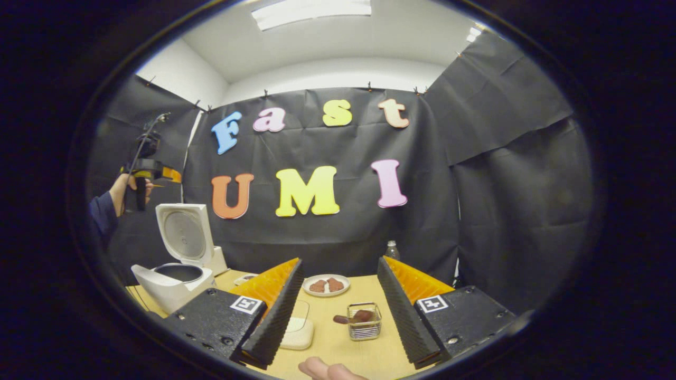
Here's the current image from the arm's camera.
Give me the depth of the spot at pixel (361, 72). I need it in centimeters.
approximately 113.1 cm

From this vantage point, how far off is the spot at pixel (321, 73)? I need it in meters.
approximately 1.162 m

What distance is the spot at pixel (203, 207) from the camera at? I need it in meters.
approximately 0.397 m

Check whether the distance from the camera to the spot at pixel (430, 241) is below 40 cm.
no

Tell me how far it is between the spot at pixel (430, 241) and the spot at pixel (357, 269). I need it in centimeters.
approximately 45.5 cm

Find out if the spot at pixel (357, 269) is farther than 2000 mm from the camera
no

